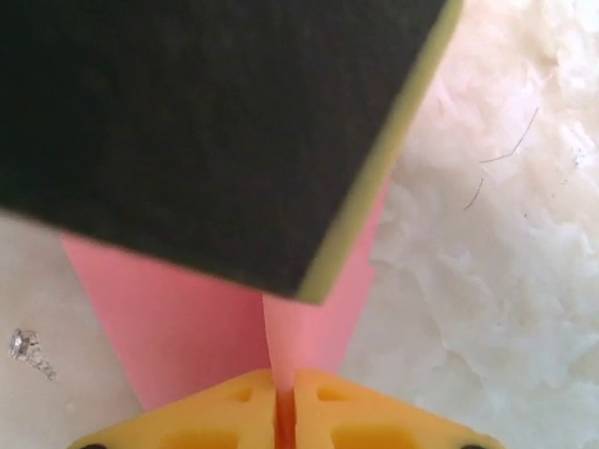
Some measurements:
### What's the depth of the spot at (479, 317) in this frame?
Around 7 inches

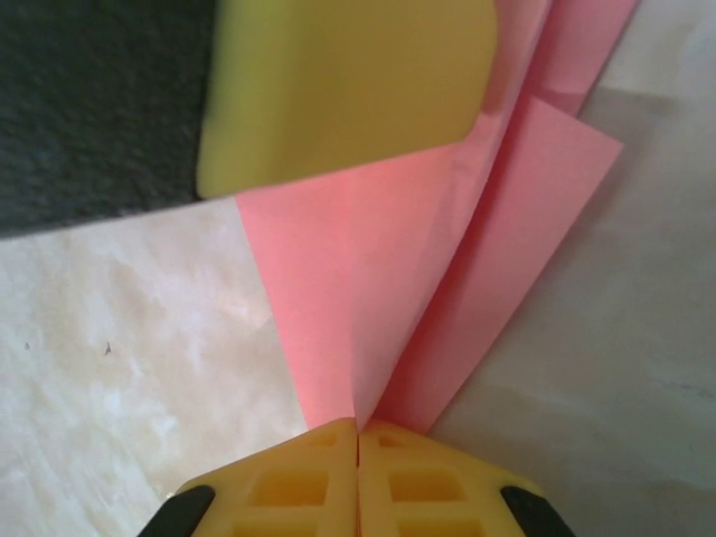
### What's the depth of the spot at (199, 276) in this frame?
Around 5 inches

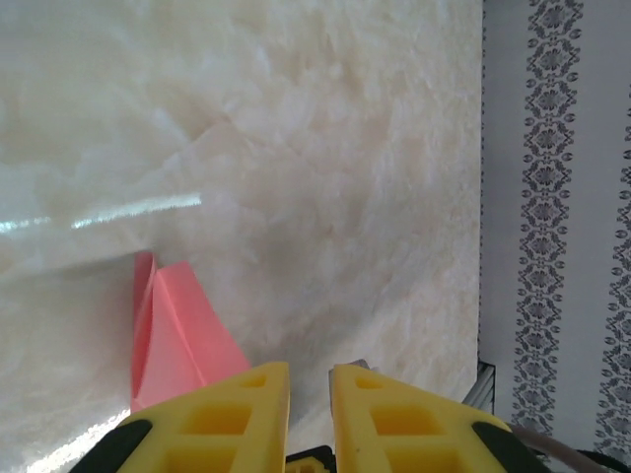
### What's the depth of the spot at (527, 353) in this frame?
Around 28 inches

